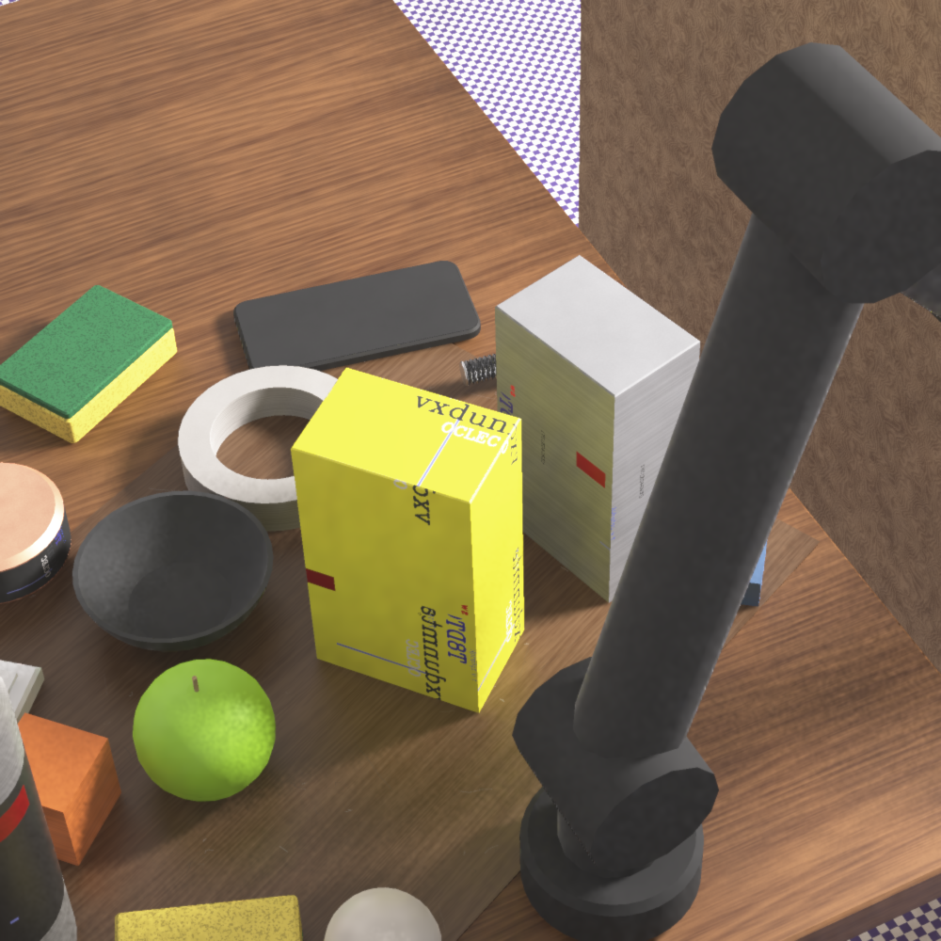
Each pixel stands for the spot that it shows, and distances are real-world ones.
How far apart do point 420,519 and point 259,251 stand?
414 millimetres

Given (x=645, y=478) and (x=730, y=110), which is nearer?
(x=730, y=110)

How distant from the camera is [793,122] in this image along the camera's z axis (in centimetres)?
81.3

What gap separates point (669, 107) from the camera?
182.2cm

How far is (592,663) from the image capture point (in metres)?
1.002

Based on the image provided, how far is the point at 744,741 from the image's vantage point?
1.163m

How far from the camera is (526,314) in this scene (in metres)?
1.153

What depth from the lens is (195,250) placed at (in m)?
1.446

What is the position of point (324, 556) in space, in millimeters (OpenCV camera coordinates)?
(-76, 45, 1137)

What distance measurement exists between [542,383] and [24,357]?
1.177 feet

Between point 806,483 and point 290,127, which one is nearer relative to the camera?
point 290,127

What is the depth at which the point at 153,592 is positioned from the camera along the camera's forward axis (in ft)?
4.063

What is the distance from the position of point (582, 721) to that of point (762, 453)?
0.604 feet

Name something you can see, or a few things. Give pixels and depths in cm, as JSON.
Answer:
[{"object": "phone", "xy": [358, 318], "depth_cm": 138.3}, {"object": "bowl", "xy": [173, 569], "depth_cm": 124.9}]

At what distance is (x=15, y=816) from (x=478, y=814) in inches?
10.20

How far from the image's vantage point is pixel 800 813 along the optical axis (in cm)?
113.1

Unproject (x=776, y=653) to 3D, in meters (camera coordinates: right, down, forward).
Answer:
(0.168, 0.100, 1.203)

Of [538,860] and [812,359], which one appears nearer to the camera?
[812,359]
